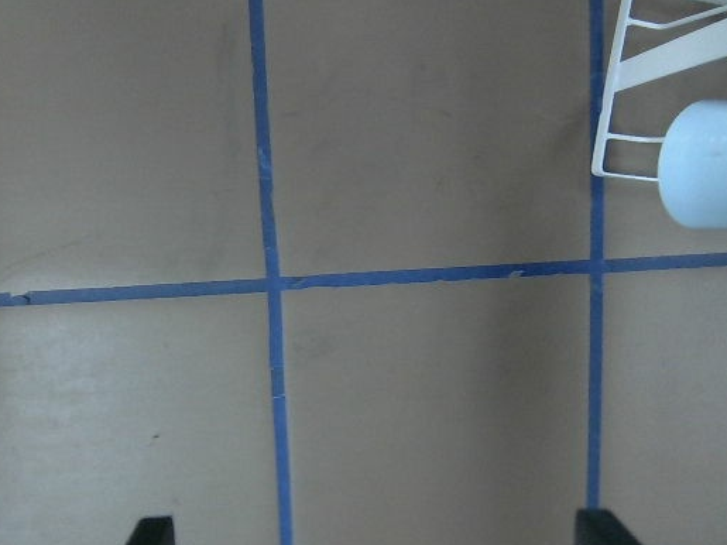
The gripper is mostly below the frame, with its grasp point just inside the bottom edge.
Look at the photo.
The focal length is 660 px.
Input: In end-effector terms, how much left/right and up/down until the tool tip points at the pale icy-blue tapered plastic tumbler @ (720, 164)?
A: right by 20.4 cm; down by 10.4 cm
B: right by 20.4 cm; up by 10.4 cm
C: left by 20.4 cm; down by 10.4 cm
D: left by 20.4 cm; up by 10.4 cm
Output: B
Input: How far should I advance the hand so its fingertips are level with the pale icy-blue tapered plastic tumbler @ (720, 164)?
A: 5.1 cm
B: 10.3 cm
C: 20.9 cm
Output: C
